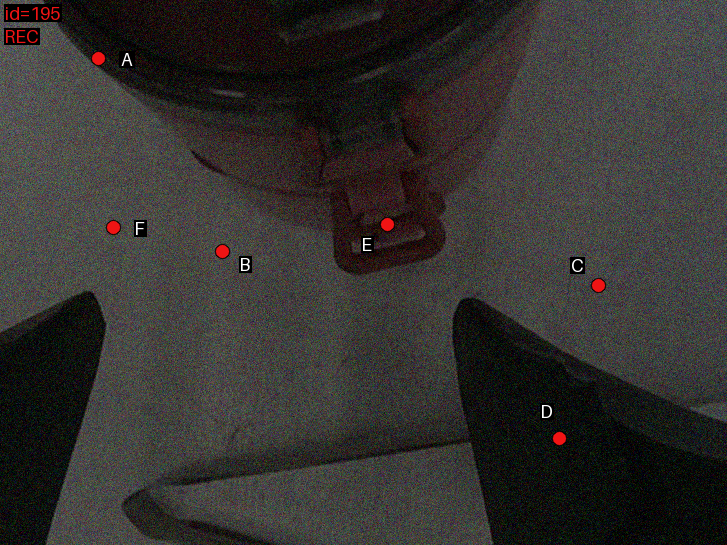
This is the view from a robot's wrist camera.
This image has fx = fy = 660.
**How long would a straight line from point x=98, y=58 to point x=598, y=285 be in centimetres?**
~21.2 centimeters

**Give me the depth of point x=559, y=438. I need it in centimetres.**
~9.4 centimeters

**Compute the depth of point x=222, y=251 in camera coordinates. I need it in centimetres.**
~29.4 centimeters

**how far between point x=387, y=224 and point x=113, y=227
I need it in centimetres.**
~14.2 centimeters

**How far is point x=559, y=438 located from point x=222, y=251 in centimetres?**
~22.2 centimeters

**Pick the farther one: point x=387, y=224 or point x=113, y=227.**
point x=113, y=227

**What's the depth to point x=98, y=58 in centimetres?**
~14.8 centimeters

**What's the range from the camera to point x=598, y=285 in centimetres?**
~27.8 centimeters

